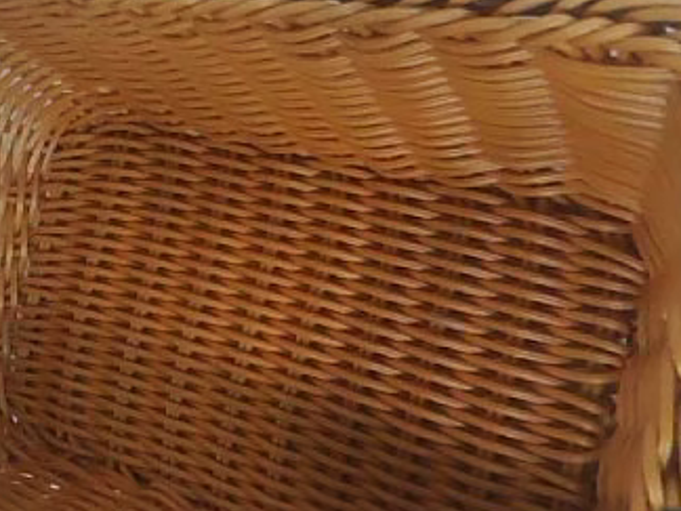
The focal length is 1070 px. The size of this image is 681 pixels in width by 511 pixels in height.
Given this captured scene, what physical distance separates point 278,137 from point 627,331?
0.122 meters

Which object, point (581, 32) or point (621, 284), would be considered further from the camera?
point (621, 284)

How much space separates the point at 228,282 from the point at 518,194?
100 mm

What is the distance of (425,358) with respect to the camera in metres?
0.311

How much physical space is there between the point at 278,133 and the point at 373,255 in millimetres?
49

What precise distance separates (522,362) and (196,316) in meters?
0.110

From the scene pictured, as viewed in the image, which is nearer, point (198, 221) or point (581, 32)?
point (581, 32)

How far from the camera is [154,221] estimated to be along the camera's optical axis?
0.368 meters

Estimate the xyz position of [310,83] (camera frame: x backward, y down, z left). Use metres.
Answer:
(-0.285, -0.045, 0.008)

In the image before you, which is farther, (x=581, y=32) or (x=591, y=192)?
(x=591, y=192)

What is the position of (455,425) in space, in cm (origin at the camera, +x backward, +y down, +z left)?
(-30.6, 4.8, -3.2)

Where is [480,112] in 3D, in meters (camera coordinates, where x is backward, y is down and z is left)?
(-0.266, -0.035, -0.034)

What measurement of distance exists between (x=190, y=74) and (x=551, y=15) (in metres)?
0.129

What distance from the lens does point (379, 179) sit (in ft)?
1.082

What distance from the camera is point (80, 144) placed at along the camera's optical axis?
387 mm

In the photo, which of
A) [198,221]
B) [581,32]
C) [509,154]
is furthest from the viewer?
[198,221]

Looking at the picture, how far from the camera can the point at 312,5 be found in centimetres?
25.0

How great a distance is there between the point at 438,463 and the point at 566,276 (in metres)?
0.063

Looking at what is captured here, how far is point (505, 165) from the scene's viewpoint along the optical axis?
0.293m

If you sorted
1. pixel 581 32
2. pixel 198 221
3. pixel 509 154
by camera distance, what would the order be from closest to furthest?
pixel 581 32, pixel 509 154, pixel 198 221

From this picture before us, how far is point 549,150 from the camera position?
27.5 centimetres

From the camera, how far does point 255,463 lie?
0.335m

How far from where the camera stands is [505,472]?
29.5 centimetres
